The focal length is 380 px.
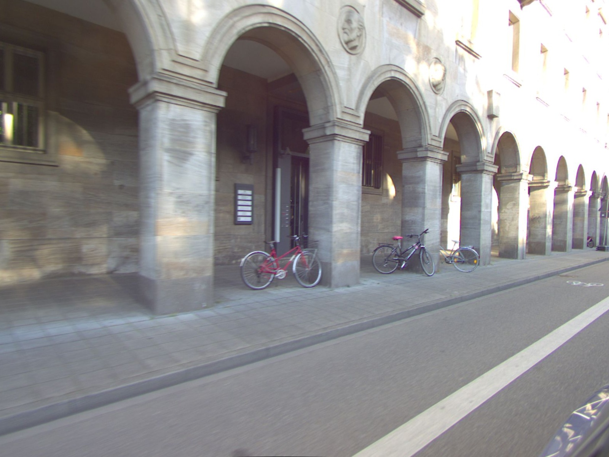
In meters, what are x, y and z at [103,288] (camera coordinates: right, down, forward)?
(-3.51, 1.00, 6.40)

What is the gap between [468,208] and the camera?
1303cm

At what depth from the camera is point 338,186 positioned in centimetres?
771

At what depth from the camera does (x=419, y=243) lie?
32.8ft

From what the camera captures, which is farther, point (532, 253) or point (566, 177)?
point (566, 177)

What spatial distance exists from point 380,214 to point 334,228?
7.33 meters

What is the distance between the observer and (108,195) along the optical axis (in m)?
7.81

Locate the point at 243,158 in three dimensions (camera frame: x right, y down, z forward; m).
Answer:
(-1.66, -1.82, 10.13)

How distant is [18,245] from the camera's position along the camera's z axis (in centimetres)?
672

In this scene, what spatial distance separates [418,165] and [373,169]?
4386 mm

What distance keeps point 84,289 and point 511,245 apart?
49.7ft

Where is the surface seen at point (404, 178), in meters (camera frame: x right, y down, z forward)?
(2.74, -1.32, 10.59)

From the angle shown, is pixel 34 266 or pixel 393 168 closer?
pixel 34 266

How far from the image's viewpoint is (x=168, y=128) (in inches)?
203

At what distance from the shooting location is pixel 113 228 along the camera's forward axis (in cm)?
790

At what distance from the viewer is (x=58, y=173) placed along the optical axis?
281 inches

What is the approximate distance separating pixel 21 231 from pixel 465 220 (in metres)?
12.5

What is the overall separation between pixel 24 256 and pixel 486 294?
9323 mm

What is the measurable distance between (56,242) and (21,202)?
3.07ft

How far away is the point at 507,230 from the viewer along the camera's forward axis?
1561 centimetres

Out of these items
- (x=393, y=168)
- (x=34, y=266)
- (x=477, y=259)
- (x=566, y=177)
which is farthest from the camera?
(x=566, y=177)

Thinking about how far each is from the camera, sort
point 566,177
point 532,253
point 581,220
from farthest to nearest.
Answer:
point 581,220, point 566,177, point 532,253

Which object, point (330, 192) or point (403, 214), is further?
point (403, 214)
